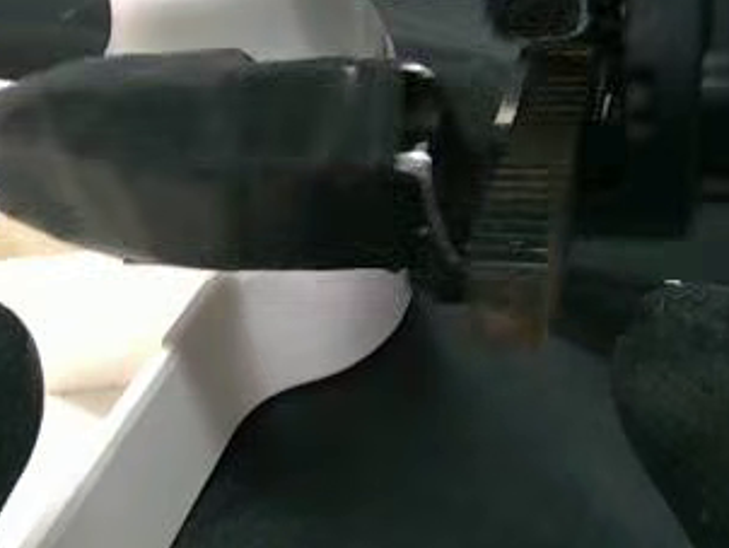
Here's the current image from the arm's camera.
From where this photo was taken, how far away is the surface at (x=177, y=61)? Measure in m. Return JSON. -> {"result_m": 0.102}
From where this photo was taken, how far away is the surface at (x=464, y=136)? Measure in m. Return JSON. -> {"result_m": 0.101}
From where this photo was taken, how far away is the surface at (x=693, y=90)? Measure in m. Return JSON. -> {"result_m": 0.104}
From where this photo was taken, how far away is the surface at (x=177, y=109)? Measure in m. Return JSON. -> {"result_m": 0.099}
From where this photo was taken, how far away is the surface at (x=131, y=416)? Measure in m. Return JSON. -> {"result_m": 0.122}
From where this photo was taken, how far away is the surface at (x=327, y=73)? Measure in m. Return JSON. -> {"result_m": 0.097}
